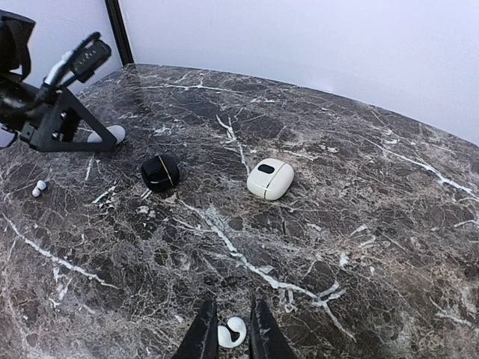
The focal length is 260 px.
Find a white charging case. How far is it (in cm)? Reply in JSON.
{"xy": [270, 179], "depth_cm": 27.1}
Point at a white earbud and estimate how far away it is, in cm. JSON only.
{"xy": [235, 323], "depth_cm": 18.4}
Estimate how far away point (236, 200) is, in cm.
28.6
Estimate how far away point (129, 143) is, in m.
0.39
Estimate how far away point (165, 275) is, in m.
0.23
